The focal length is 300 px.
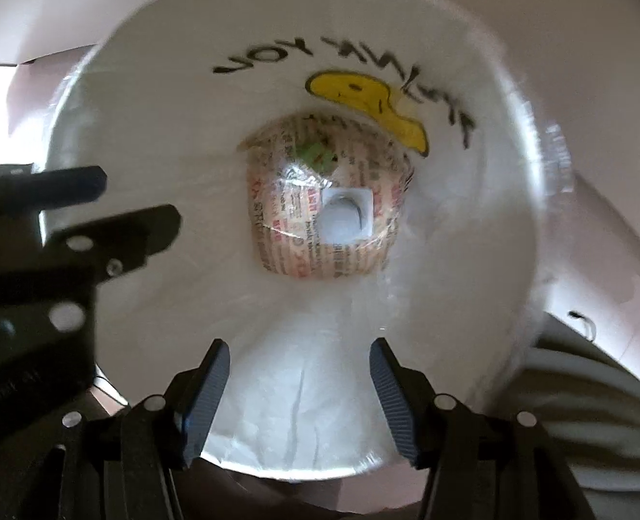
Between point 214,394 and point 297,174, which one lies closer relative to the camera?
point 214,394

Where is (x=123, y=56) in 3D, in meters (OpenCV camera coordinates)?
(-0.094, -0.104, 0.097)

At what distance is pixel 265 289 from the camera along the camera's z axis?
324 mm

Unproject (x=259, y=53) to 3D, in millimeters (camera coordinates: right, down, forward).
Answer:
(-34, -125, 145)

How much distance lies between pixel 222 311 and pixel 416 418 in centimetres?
21.4

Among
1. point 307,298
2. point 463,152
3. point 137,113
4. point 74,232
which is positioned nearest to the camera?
point 74,232

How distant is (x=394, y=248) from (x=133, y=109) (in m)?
0.264

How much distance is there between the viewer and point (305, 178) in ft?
1.168

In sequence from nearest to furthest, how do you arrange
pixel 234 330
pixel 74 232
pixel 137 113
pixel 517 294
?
pixel 74 232 < pixel 517 294 < pixel 137 113 < pixel 234 330

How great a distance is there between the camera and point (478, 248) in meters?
0.117

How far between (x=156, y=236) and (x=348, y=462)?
0.138 meters

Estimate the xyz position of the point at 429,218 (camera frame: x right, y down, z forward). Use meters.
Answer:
(0.078, -0.030, 0.200)

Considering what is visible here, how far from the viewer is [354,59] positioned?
0.458 ft

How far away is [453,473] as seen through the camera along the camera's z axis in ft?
0.161

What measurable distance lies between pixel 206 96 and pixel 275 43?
0.074 m

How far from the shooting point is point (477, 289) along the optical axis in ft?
0.375

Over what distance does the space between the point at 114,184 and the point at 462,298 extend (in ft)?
0.722

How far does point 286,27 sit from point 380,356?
161 mm

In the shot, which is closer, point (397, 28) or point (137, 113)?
point (397, 28)

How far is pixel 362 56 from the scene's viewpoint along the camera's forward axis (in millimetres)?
133

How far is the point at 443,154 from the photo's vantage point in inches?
6.10

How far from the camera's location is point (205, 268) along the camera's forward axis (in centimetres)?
26.4
